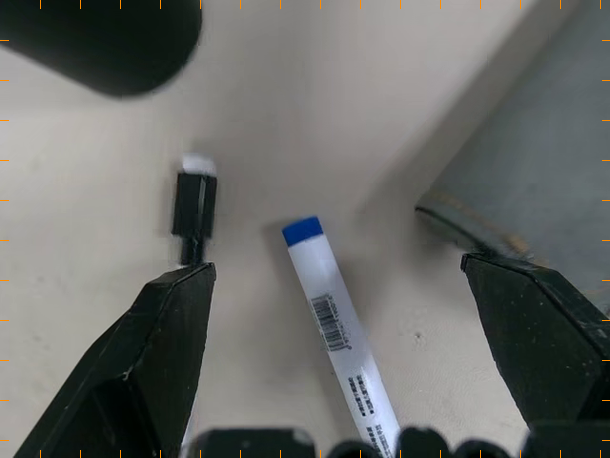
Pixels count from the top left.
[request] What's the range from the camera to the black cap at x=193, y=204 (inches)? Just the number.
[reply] 5.7
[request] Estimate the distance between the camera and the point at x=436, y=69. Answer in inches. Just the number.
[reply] 5.6
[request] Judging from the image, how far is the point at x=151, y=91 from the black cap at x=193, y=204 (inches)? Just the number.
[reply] 2.1
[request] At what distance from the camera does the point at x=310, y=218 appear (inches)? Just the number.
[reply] 5.5
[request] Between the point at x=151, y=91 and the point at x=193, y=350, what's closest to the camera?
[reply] point at x=193, y=350
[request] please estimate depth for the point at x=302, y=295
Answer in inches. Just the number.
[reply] 5.6
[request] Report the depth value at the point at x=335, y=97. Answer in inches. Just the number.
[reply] 5.7
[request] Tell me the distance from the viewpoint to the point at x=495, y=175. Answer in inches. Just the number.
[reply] 4.6
